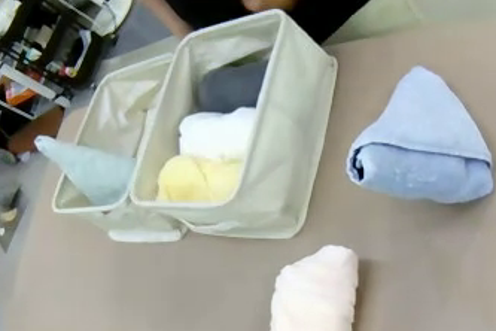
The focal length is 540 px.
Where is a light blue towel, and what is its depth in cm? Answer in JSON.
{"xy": [423, 151], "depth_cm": 50.9}
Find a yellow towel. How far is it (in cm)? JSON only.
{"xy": [188, 178], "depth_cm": 74.8}
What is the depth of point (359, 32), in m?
0.900
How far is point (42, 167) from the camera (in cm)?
326.6
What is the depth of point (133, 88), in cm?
95.4
